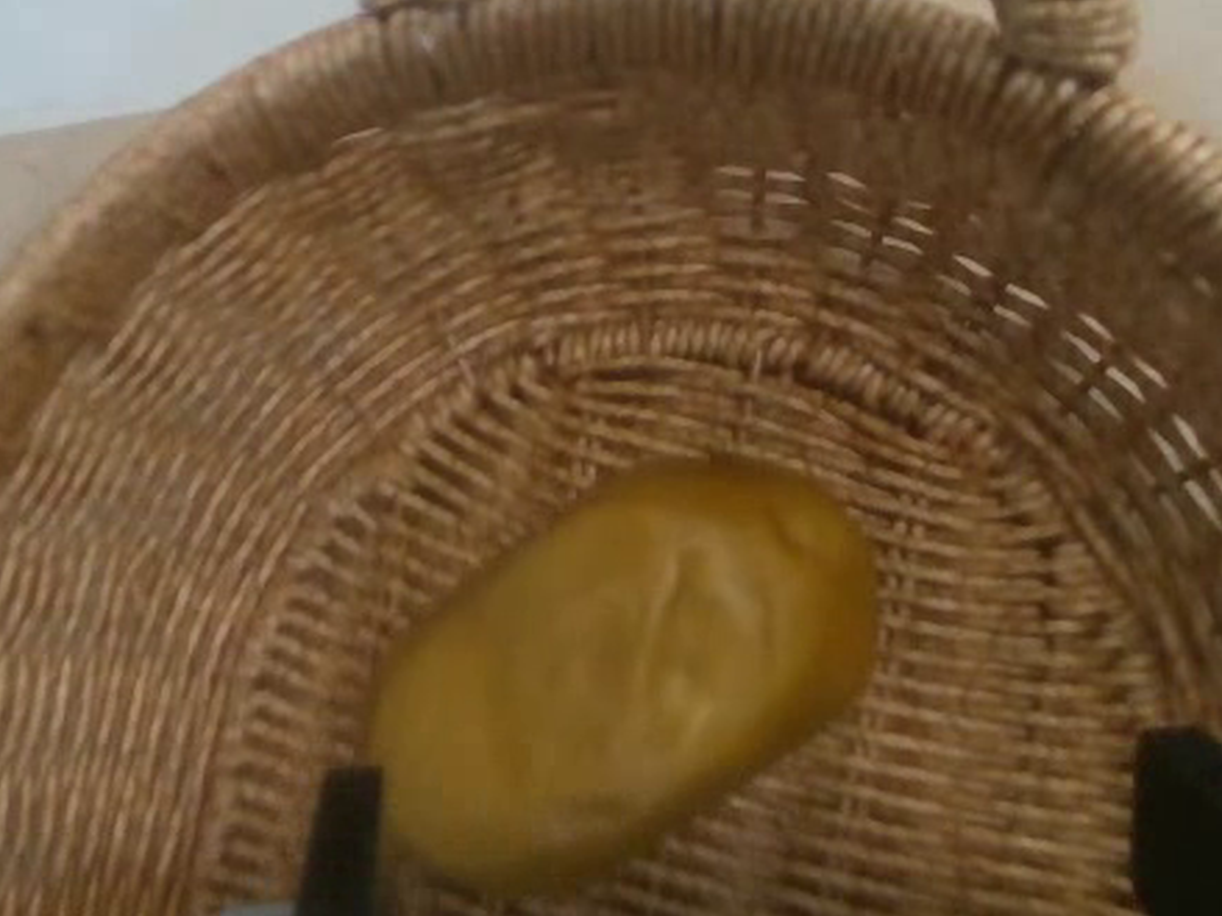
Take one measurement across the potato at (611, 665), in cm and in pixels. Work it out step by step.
Physical size ~ 4.9 cm
Edge pixels: (526, 543), (711, 808)
Size in the image = sqrt((711 - 526)**2 + (808 - 543)**2) = 323 px
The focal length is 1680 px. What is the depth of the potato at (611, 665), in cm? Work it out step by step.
Distance from the camera = focal length * physical size / size in the image = 1680 * 4.9 / 323 = 25.5 cm
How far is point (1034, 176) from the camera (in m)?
0.245
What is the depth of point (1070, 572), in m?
0.284
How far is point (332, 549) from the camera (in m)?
0.326
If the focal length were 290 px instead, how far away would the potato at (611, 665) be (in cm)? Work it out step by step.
Distance from the camera = focal length * physical size / size in the image = 290 * 4.9 / 323 = 4.4 cm
